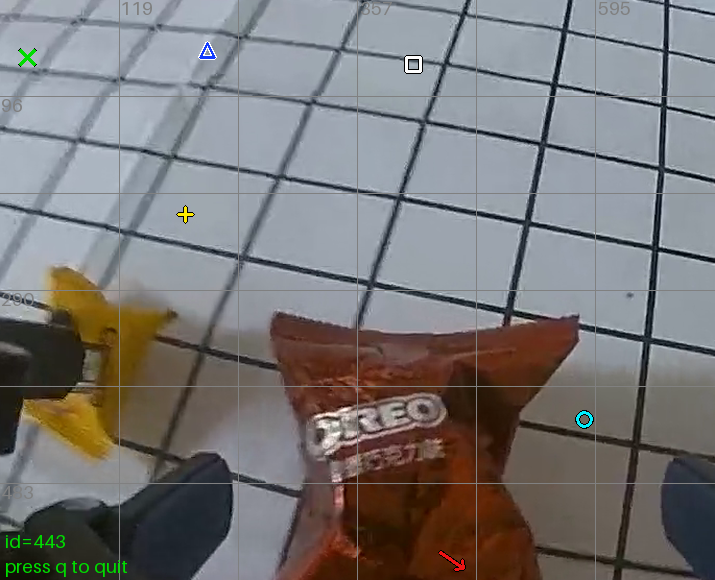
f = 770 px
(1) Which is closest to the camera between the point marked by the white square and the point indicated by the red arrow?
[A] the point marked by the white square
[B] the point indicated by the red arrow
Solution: [B] the point indicated by the red arrow
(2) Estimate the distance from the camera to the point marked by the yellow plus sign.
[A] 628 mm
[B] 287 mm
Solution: [B] 287 mm
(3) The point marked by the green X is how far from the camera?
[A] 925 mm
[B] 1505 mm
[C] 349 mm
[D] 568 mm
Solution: [C] 349 mm
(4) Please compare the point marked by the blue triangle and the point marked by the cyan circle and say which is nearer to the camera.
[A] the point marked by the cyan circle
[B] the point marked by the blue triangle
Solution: [A] the point marked by the cyan circle
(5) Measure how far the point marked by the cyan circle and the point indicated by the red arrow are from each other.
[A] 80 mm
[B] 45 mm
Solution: [A] 80 mm
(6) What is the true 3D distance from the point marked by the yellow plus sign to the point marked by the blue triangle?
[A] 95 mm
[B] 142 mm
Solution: [A] 95 mm
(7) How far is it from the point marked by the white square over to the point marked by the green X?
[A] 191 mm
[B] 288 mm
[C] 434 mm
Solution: [A] 191 mm
